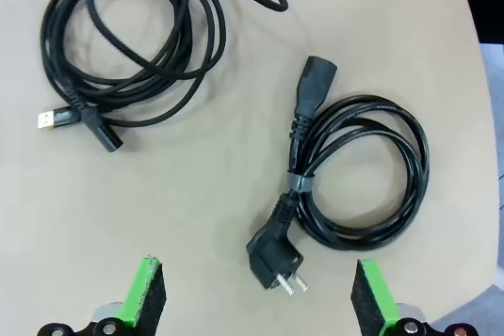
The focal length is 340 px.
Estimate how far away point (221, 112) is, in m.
0.244
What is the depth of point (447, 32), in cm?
25.1
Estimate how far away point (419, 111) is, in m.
0.263
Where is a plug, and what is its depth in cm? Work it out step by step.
Location: (276, 261)
Edges: (247, 249), (291, 244)
Span in pixels = √((291 − 247)² + (249 − 244)²) = 44 px
Real span ≈ 3.3 cm
Depth = focal length × real span / span in pixels = 340 × 3.3 / 44 = 25.5 cm
